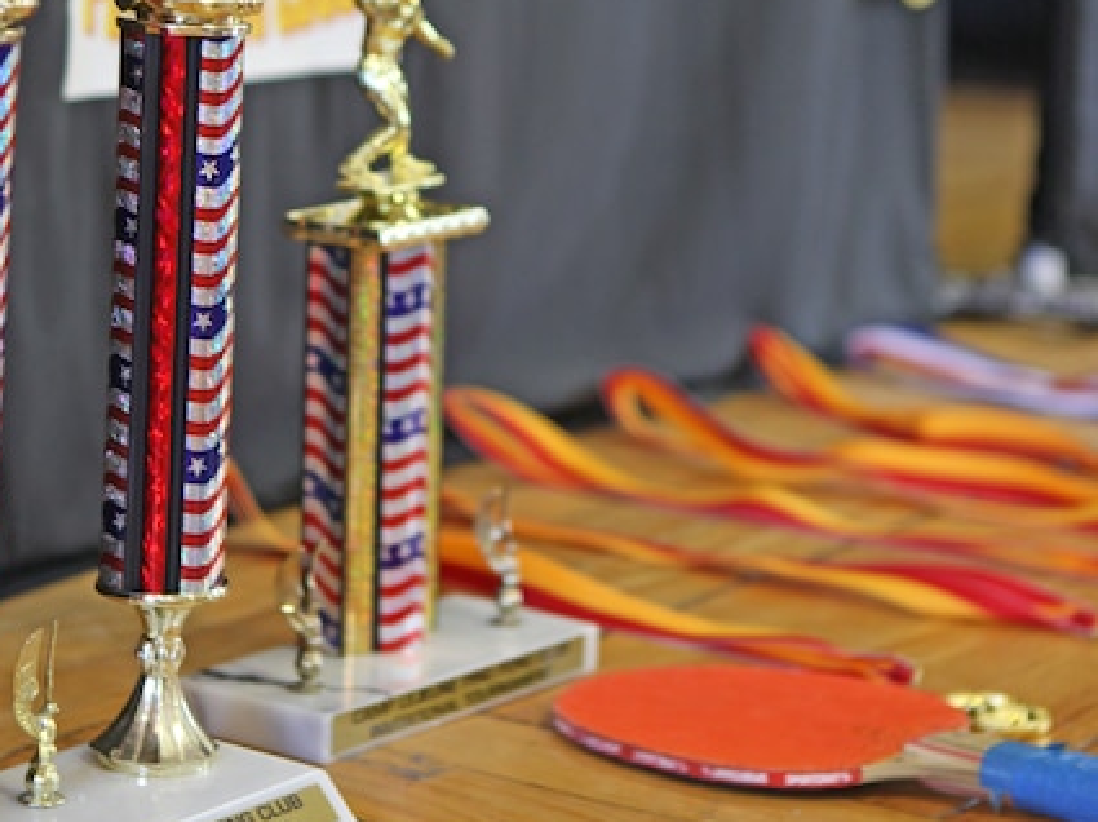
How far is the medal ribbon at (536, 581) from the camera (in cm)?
259.5
